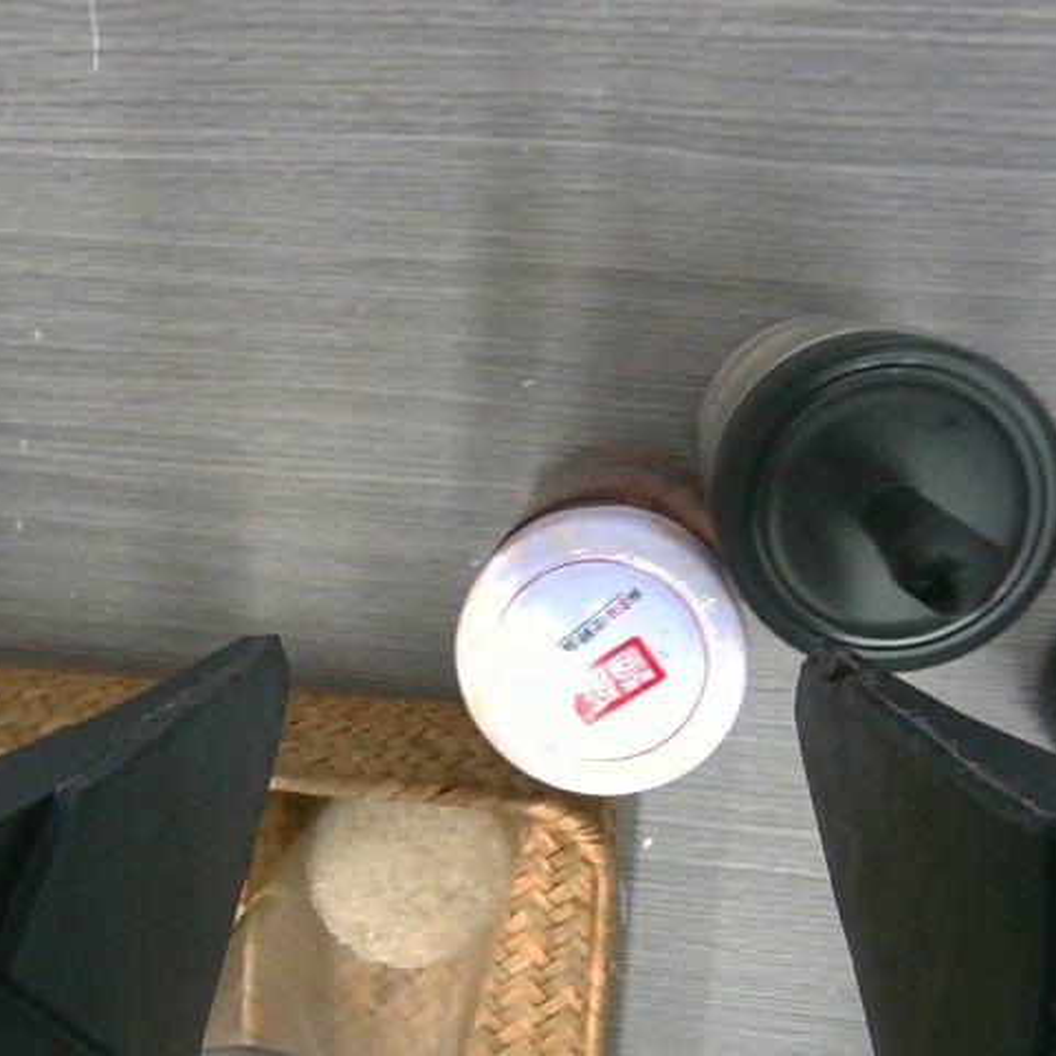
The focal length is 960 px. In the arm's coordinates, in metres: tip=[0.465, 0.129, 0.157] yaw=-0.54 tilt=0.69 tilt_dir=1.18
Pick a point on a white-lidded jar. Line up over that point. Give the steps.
White-lidded jar: pixel (599, 639)
Where the gripper would land: (562, 585)
Offset right in the picture: about 0.008 m
Offset up in the picture: about -0.011 m
Picture right, in the arm's axes = (cos(yaw), sin(yaw)) = (cos(-0.54), sin(-0.54)) = (0.858, -0.514)
Picture up, in the arm's axes = (-sin(yaw), cos(yaw)) = (0.514, 0.858)
Move = offset right * picture right + offset up * picture up = 0.008 * (0.858, -0.514) + (-0.011) * (0.514, 0.858) = (0.001, -0.014) m
Goal = tip + move = (0.465, 0.129) + (0.001, -0.014) = (0.466, 0.115) m
Distance to move = sqrt(0.001^2 + (-0.014)^2) = 0.014 m
Lined up to begin with (within 0.02 m)? 0.014 < 0.02, so yes
